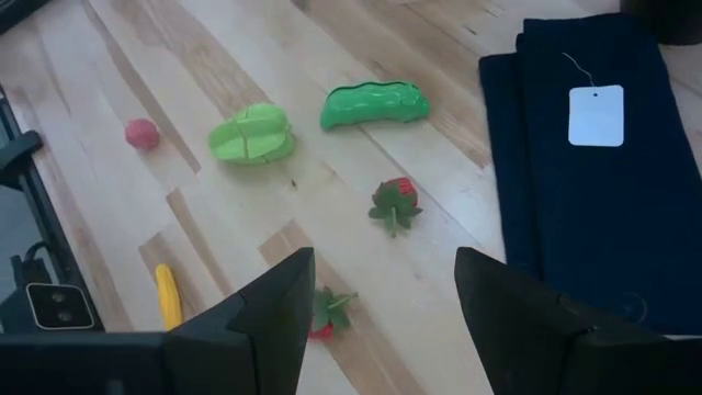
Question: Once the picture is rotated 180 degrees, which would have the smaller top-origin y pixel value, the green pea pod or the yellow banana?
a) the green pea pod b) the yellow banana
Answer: b) the yellow banana

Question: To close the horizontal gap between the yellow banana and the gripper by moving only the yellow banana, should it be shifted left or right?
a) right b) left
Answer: a) right

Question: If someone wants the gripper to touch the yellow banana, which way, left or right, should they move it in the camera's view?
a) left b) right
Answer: a) left

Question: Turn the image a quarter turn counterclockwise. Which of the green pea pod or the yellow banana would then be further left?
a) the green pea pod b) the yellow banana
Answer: a) the green pea pod

